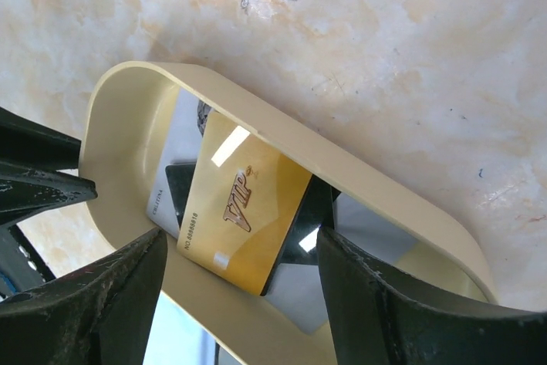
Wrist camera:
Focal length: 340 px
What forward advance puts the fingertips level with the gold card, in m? Close to 0.021 m.
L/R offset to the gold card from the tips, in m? Roughly 0.003 m to the right.
